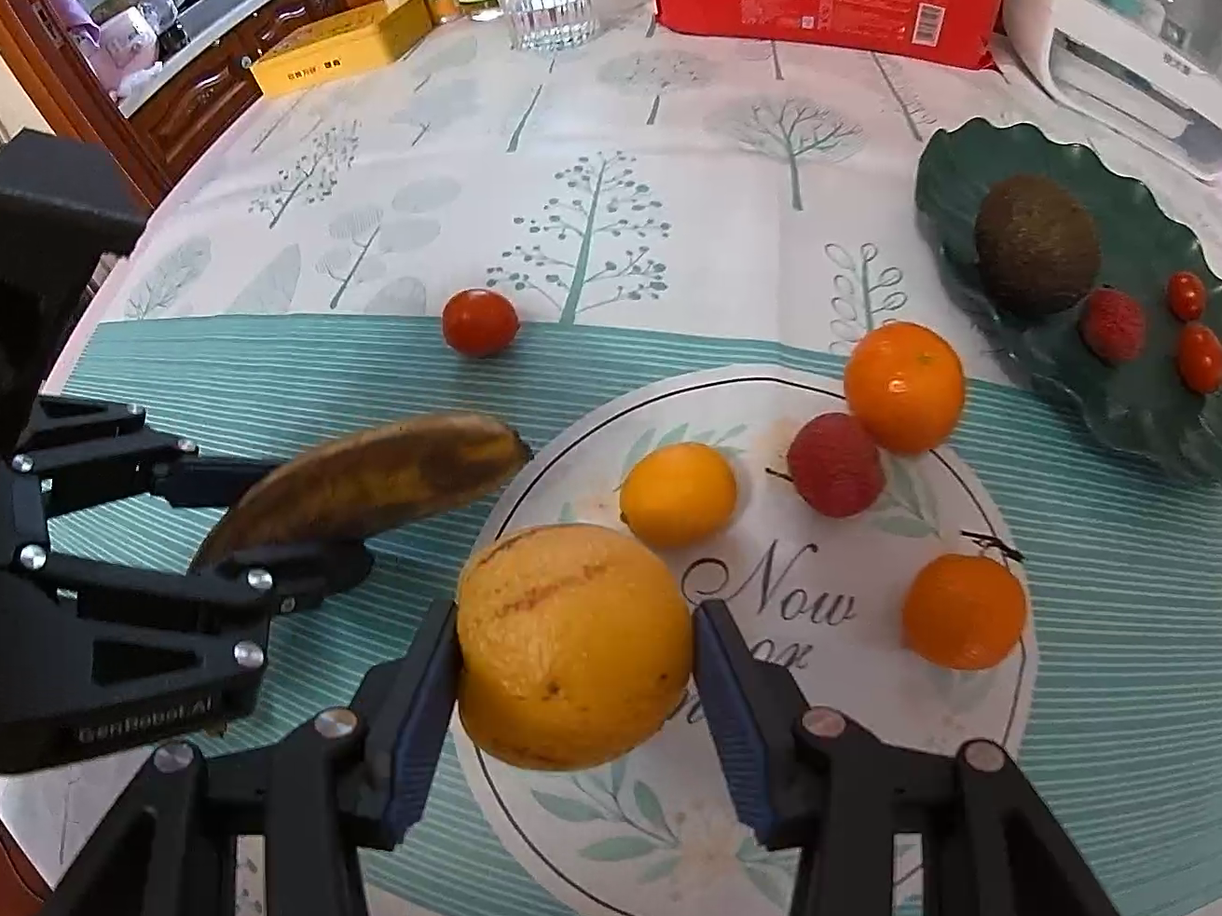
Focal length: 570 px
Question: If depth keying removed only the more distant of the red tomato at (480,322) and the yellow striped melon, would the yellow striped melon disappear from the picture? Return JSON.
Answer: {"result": "no"}

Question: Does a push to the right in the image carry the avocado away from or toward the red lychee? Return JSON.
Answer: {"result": "away from"}

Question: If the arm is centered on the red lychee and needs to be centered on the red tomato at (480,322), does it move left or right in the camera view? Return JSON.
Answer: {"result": "left"}

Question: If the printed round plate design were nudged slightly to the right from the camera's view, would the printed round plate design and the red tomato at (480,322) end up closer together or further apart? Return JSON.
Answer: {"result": "further apart"}

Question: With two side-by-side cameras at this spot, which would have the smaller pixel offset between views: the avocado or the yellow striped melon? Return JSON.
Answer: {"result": "the avocado"}

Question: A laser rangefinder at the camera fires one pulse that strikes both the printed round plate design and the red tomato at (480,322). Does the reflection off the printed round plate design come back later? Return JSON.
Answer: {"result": "no"}

